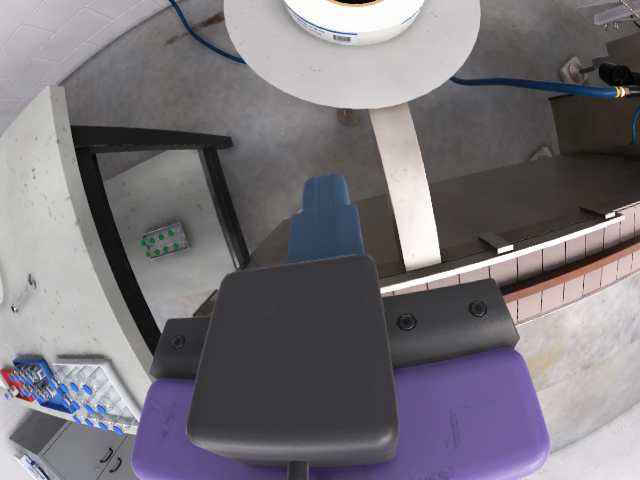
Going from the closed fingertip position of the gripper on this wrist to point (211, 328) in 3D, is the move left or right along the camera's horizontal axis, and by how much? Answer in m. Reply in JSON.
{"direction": "left", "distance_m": 0.024}

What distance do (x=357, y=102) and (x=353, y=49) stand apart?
0.050 metres

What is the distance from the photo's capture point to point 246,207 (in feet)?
4.068

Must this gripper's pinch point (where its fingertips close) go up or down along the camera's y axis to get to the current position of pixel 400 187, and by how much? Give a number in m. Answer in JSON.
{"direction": "up", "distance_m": 0.030}

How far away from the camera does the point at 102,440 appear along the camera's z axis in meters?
1.165

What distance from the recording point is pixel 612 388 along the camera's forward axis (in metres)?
1.383

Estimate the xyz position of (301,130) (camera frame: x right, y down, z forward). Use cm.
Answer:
(-7.2, -42.8, 113.6)

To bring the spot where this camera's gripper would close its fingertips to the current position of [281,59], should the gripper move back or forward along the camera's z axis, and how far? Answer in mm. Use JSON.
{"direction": "forward", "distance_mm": 82}

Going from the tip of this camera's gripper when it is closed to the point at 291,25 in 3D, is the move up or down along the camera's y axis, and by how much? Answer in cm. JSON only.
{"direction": "up", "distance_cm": 17.3}

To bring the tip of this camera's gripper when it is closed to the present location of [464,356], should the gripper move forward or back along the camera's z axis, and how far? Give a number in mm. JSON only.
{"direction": "back", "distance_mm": 98}

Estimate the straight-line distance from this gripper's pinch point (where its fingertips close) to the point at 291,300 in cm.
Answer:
11.1

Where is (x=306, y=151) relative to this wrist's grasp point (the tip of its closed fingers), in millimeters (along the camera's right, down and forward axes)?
(-57, -325, 1001)

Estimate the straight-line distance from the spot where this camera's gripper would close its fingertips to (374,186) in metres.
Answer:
1.055

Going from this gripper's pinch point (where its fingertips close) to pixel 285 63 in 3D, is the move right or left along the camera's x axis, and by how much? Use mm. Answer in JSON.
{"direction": "left", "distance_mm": 35}

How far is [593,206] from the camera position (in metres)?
0.287

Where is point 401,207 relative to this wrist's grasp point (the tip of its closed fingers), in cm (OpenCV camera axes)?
(7.6, -1.0, 13.6)

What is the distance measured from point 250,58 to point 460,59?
0.192m

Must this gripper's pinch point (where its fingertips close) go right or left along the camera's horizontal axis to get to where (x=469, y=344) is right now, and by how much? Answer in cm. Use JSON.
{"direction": "right", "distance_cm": 2.8}

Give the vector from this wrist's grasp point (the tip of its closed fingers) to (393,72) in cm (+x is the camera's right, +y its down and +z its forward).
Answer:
(6.0, -12.5, 7.7)
